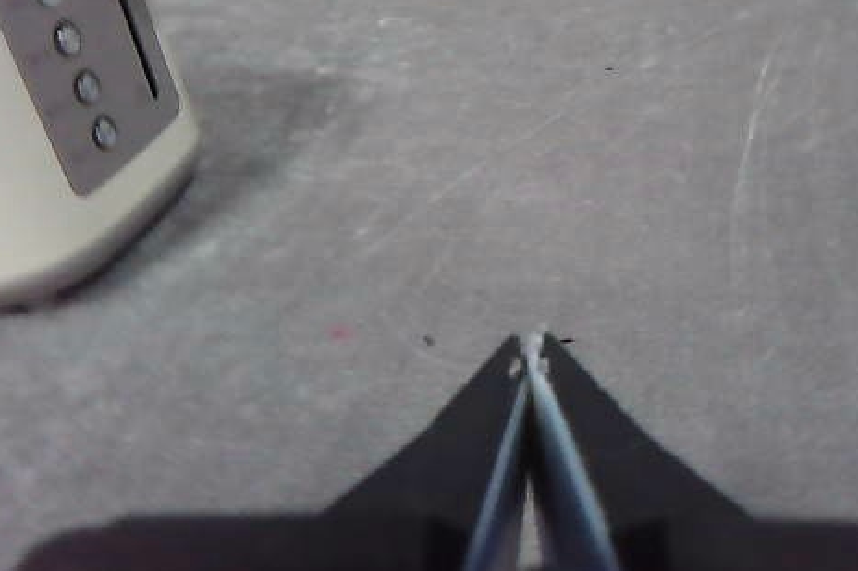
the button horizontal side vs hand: Left.
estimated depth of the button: 13 inches.
